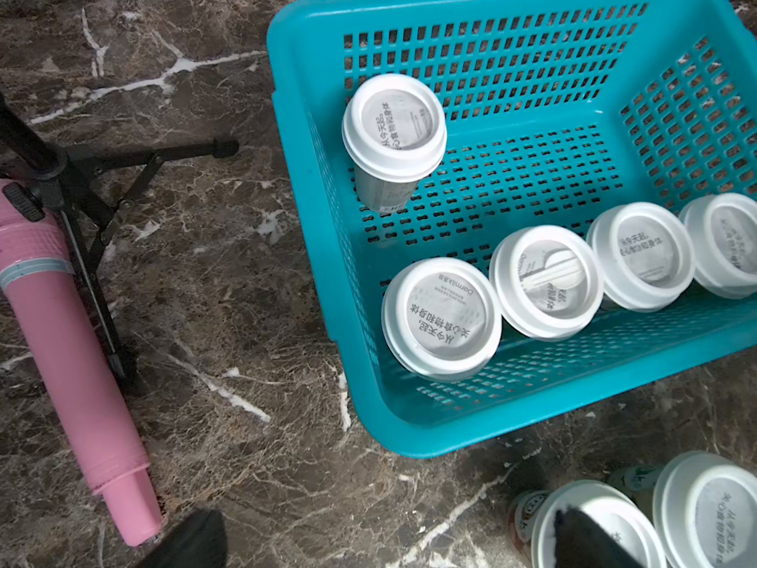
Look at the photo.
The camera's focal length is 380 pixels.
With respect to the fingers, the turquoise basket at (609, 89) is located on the right.
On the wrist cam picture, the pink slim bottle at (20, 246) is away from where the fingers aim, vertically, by 14 millimeters up.
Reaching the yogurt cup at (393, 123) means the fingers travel 3 millimeters right, 76 millimeters up and 217 millimeters forward.
